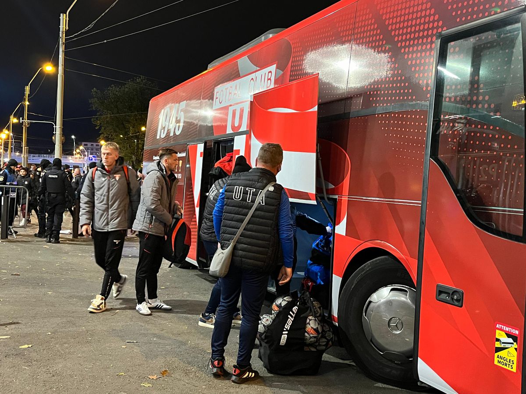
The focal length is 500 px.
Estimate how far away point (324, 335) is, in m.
4.312
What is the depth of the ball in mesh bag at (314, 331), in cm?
429.3
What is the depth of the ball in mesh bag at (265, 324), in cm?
441.8
